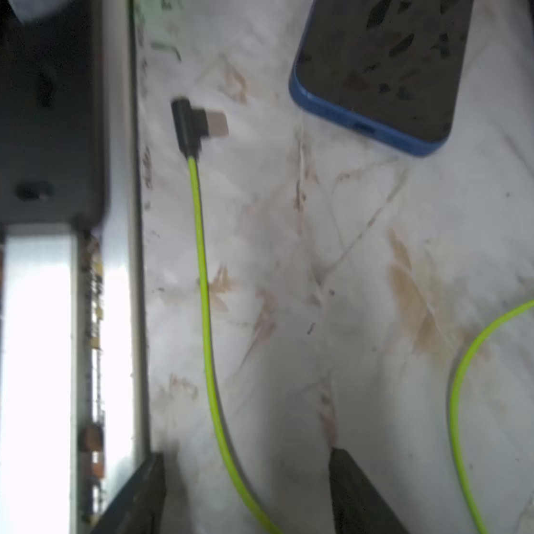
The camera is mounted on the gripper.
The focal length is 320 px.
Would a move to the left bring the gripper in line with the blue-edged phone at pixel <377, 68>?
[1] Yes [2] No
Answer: 2
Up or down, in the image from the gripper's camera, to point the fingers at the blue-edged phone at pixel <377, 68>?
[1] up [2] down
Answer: 1
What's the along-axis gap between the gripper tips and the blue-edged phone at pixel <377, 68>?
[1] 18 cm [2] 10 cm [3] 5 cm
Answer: 2
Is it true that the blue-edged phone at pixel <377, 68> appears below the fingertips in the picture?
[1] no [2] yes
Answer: 1
